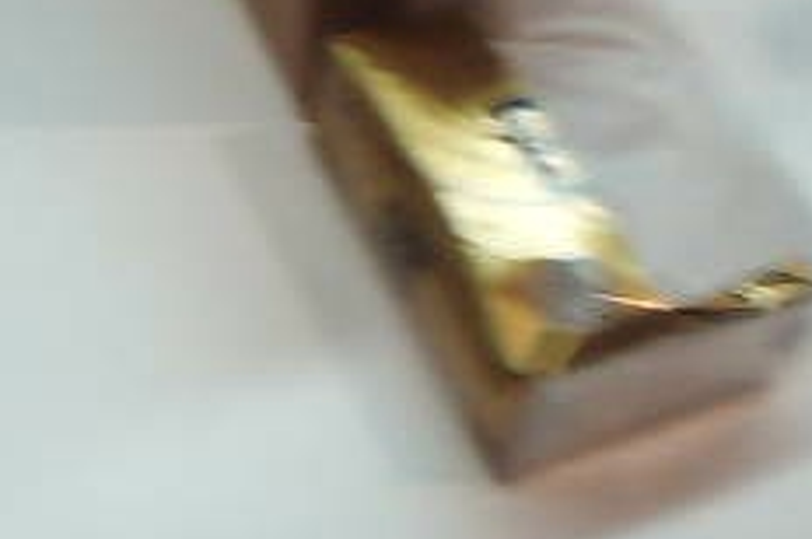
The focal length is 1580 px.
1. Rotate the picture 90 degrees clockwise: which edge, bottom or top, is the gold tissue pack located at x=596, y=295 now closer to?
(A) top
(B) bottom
(B) bottom
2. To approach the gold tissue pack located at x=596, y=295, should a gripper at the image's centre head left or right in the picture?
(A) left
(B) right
(B) right
